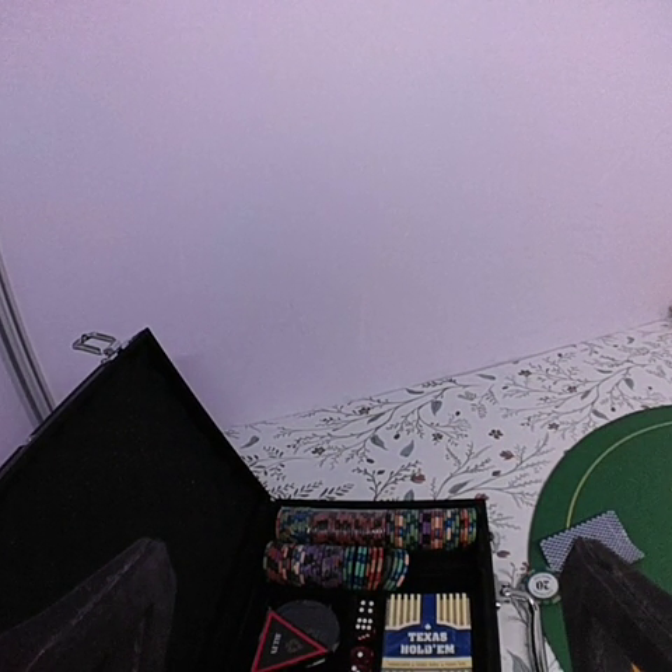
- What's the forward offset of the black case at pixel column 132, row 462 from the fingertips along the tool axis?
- 0.176 m.
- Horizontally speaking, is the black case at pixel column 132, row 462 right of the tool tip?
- Nope.
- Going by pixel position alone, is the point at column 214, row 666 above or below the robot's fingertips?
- Below.
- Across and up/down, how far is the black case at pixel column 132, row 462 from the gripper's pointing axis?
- 0.171 m to the left / 0.134 m down.
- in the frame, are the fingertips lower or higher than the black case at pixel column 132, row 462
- Lower.
